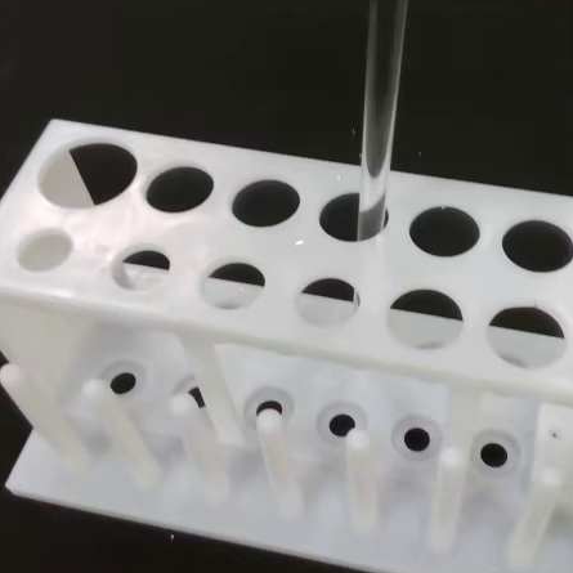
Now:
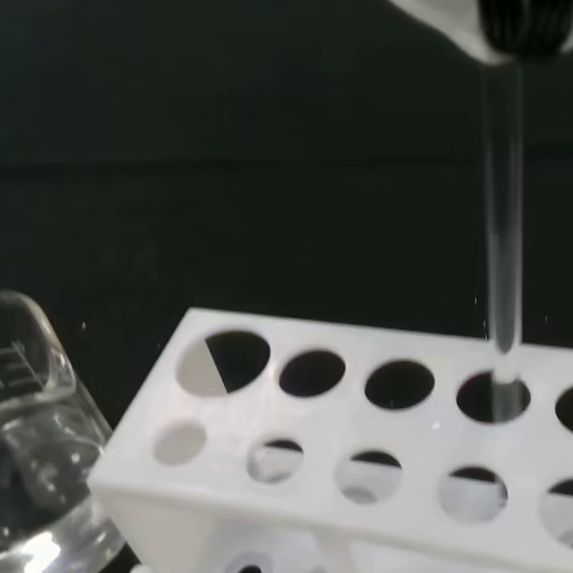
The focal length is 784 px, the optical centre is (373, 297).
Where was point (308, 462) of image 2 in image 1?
[173, 271]
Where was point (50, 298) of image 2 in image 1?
out of view
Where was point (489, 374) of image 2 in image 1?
[357, 198]
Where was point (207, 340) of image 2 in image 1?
[72, 152]
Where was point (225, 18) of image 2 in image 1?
out of view
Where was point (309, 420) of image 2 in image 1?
[176, 233]
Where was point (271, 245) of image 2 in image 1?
[144, 61]
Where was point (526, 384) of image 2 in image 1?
[386, 207]
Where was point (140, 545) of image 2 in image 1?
[9, 346]
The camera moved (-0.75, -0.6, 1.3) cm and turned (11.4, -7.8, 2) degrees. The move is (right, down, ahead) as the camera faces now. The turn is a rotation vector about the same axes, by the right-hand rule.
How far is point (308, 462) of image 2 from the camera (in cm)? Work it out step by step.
Match in image 1: (173, 271)
Lens distortion: small
Without the rotation = (173, 271) rotated by (-11.4, 7.8, -2) degrees = (284, 432)
Parallax in y = 432 - 462 = -30 px
Pixels from centre = 432 - 297 = 135 px
Depth = (focal length * move down - pixels from centre * move ahead) / parallax = (784 * (-0.6) - 135 * 1.3) / (-30) = (-470.4 - 175.5) / (-30) = -645.9 / (-30) = 21.5 cm
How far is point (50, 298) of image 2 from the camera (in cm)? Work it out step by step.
Match in image 1: out of view, so can't triangulate
Depth by eye ~ 43.0 cm
